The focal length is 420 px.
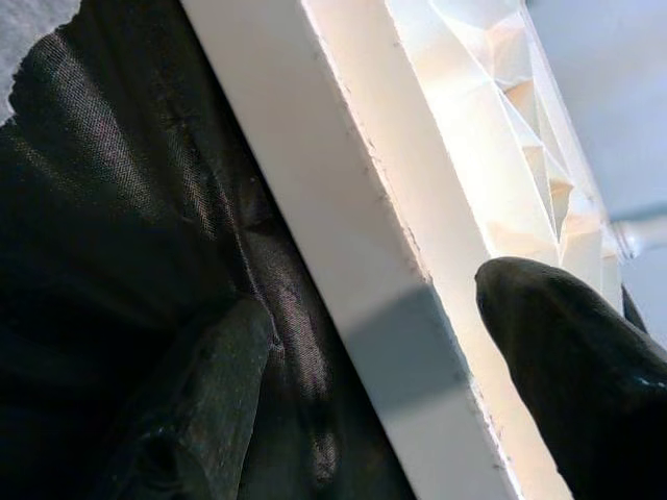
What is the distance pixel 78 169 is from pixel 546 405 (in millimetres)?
97

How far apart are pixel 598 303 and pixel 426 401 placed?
0.06 meters

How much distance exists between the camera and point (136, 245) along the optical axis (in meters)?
0.09

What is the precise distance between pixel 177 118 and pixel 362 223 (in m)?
0.05

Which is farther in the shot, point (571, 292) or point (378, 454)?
point (378, 454)

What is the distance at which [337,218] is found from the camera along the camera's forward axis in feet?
0.35

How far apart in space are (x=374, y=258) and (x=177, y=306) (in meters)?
0.05

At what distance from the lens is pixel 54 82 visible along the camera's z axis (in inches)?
3.22

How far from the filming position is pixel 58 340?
74 millimetres

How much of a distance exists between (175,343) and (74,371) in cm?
1.8

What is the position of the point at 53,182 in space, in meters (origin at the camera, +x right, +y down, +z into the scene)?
(-0.052, -0.012, 0.078)

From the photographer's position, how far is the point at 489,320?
0.10 metres

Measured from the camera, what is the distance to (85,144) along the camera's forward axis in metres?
0.09

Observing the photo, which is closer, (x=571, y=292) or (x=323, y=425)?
(x=571, y=292)

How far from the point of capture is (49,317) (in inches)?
2.91

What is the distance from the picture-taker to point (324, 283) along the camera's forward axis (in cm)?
11.4

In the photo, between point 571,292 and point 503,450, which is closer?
point 571,292

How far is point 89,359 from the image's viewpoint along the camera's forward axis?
7.6 centimetres

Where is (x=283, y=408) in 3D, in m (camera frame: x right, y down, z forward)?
(-0.013, 0.043, 0.110)

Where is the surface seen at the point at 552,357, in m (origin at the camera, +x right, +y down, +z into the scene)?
(0.037, 0.019, 0.070)

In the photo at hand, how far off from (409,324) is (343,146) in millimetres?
48
